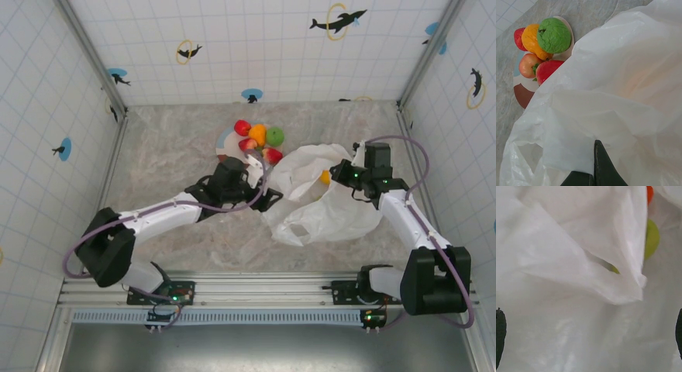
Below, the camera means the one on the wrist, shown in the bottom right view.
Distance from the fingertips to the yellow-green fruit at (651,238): 19.8 cm.
